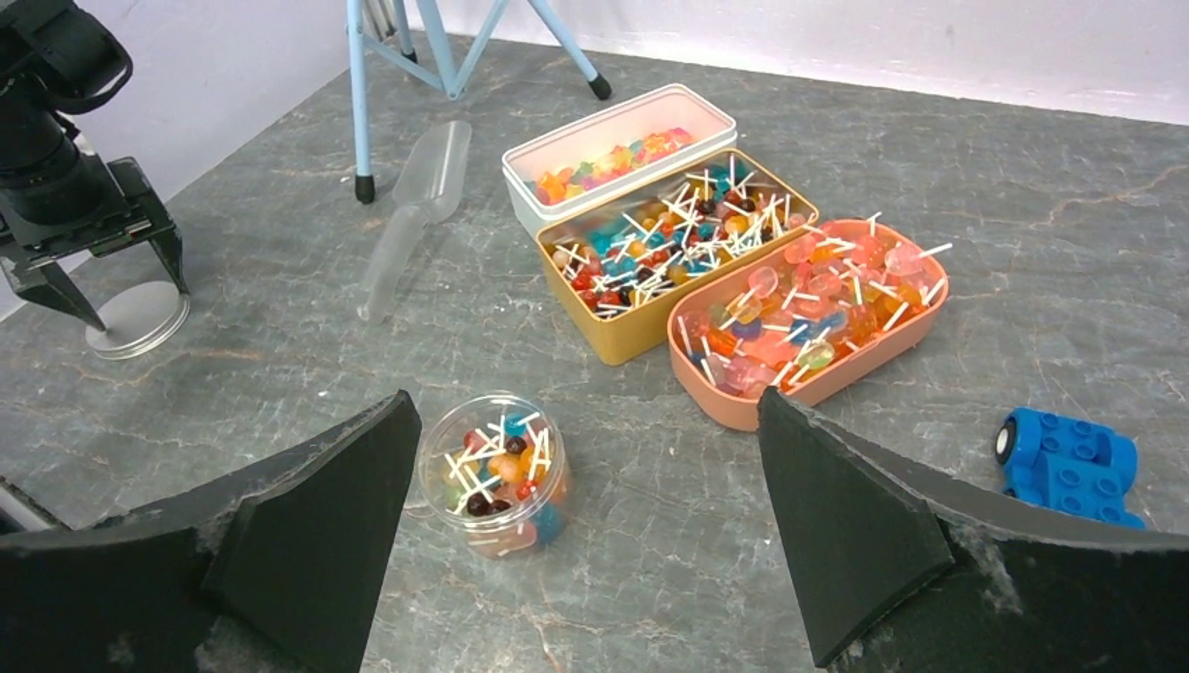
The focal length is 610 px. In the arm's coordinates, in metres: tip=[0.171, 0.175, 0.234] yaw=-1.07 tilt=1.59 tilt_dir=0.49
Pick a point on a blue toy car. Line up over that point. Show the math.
Blue toy car: at (1071, 463)
Spot straight below the gripper: (648, 643)
Gap right in the picture ≈ 0.231 m
Gap up in the picture ≈ 0.070 m
Picture right, in the arm's axes = (cos(yaw), sin(yaw)) = (cos(-1.07), sin(-1.07)) = (0.480, -0.877)
Picture up, in the arm's axes = (-sin(yaw), cos(yaw)) = (0.877, 0.480)
Move = gap right × picture right + gap up × picture up = 0.231 × (0.480, -0.877) + 0.070 × (0.877, 0.480) = (0.172, -0.169) m
Goal = tip + move = (0.171, 0.175) + (0.172, -0.169) = (0.343, 0.006) m
Distance to move = √(0.172² + (-0.169)²) = 0.241 m
Lined up before moving (within 0.02 m)? 0.241 ≥ 0.02, so no
